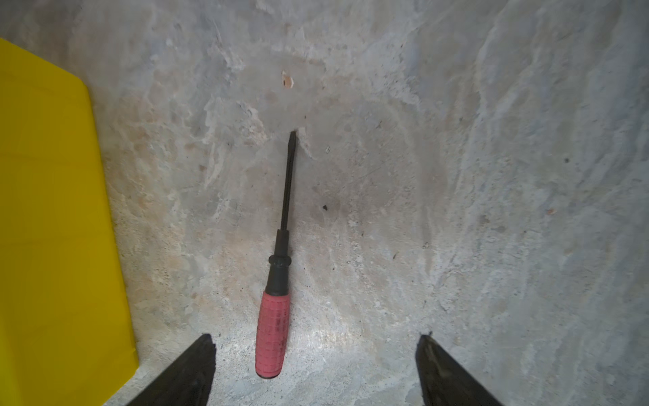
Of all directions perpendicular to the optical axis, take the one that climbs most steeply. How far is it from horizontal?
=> Roughly 3 degrees.
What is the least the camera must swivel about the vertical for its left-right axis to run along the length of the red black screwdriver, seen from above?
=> Roughly 81 degrees.
